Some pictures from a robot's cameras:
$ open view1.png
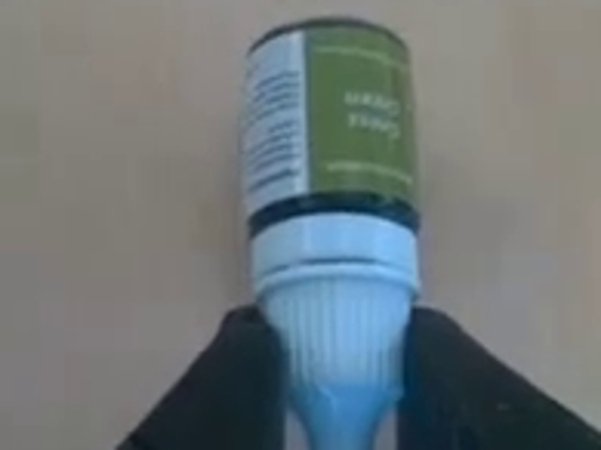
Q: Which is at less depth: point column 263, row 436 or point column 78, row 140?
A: Point column 263, row 436.
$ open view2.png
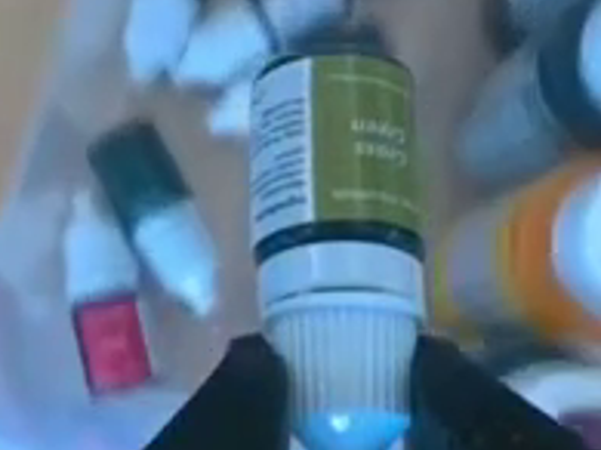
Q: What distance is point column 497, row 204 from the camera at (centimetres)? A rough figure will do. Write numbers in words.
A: Twenty-one centimetres.
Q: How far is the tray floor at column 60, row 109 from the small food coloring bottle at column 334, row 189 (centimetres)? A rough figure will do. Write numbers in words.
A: Seventeen centimetres.
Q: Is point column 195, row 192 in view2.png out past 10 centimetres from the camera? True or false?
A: True.
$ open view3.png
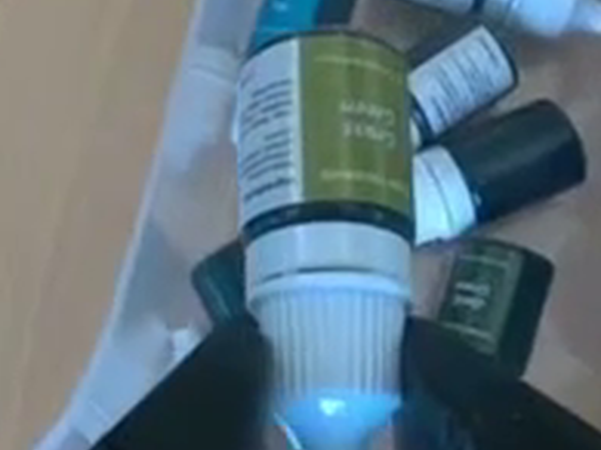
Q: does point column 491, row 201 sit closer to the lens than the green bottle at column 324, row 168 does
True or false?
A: False.
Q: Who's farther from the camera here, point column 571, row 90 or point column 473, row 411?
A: Point column 571, row 90.
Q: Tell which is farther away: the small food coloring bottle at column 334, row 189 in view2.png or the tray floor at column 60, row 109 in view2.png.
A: The tray floor.
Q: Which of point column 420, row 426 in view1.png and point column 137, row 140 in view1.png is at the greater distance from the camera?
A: Point column 137, row 140 in view1.png.
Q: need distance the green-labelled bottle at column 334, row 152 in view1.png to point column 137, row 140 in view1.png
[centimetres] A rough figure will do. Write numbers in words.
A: Three centimetres.
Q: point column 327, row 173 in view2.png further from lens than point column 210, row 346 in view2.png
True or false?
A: False.
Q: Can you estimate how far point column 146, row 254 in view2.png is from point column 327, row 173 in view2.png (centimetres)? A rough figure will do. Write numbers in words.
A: Fourteen centimetres.
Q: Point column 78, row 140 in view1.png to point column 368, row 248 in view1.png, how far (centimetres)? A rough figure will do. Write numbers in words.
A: Five centimetres.
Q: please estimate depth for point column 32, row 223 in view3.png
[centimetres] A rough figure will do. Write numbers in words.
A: Twenty-one centimetres.
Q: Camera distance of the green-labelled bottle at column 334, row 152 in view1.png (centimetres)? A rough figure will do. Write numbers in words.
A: Ten centimetres.
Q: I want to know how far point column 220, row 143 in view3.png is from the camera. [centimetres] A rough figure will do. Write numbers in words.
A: Twenty-one centimetres.
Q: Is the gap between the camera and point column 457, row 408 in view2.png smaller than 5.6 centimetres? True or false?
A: False.
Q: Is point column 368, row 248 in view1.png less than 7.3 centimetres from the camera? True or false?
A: False.
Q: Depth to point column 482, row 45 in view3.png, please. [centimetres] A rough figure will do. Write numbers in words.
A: Twenty centimetres.
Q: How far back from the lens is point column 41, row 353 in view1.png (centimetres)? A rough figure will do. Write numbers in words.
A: Eleven centimetres.
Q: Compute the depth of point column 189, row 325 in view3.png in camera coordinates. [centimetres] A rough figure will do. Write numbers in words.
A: Twenty centimetres.
